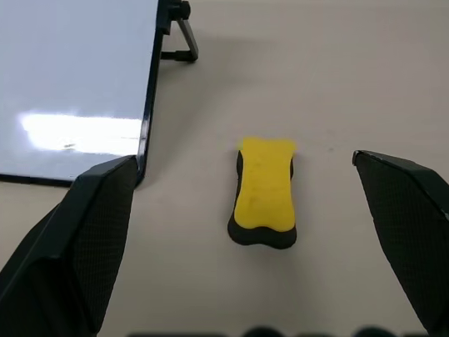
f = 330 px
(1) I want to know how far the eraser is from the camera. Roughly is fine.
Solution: The camera is 18cm from the eraser.
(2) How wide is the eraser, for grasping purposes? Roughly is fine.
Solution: 3cm or so.
